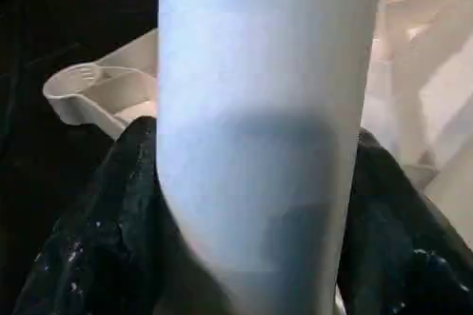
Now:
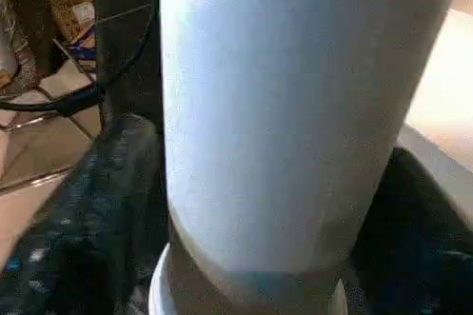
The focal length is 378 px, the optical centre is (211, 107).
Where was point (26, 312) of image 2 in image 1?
on the gripper
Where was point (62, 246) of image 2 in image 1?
on the gripper
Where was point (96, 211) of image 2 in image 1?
on the gripper
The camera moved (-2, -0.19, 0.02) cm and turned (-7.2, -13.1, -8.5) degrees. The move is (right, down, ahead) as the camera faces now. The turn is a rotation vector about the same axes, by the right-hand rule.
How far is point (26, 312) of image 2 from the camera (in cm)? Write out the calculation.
In image 1: it moves with the camera, so can't triangulate
Depth ≈ 4.9 cm
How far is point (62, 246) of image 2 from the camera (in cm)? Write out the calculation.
In image 1: it moves with the camera, so can't triangulate
Depth ≈ 5.5 cm
